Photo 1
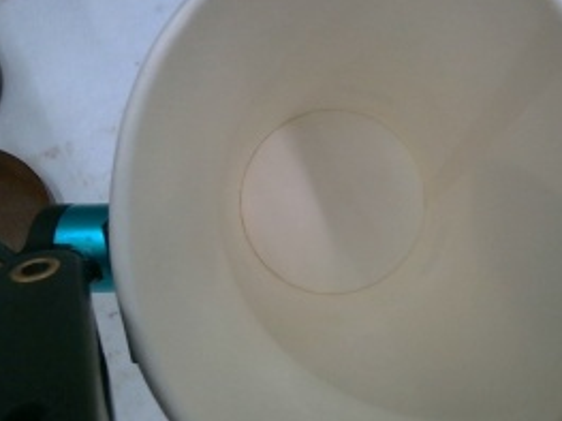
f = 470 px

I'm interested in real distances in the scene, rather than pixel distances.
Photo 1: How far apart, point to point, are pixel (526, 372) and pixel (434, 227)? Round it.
4 cm.
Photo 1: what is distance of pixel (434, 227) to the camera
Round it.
10 cm.
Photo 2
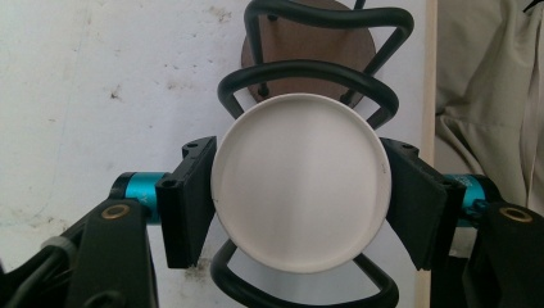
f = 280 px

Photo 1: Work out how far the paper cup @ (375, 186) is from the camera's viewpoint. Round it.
11 cm.
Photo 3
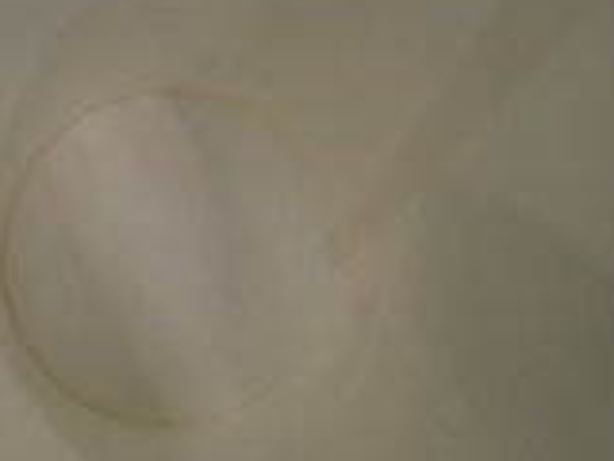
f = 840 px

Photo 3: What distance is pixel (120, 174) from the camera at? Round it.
11 cm.
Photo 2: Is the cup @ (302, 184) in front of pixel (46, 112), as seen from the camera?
Yes.
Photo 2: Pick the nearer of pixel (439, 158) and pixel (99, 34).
Pixel (99, 34).
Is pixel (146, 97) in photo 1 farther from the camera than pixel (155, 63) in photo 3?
No.
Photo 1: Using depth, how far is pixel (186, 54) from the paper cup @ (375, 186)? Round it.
6 cm.
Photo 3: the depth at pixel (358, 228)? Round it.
11 cm.
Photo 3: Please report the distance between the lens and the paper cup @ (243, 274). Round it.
11 cm.
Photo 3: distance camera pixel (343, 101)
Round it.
10 cm.
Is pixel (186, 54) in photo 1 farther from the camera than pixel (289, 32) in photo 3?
No.
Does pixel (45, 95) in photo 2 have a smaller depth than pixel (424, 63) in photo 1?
No.
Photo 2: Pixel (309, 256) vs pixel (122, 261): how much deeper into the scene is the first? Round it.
3 cm.
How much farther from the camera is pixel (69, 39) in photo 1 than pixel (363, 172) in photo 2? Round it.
20 cm.
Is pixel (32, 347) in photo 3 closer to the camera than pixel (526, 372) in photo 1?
No.
